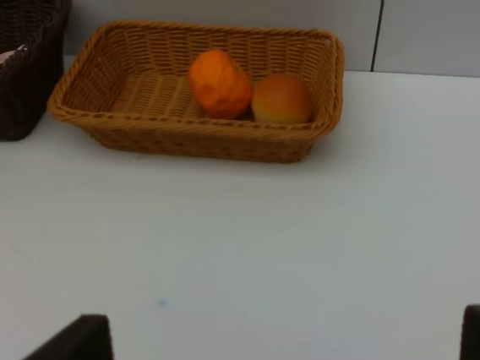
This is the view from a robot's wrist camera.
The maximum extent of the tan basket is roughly 27.5 cm.
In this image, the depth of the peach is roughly 49.1 cm.
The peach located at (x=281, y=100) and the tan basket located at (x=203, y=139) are 8.5 cm apart.
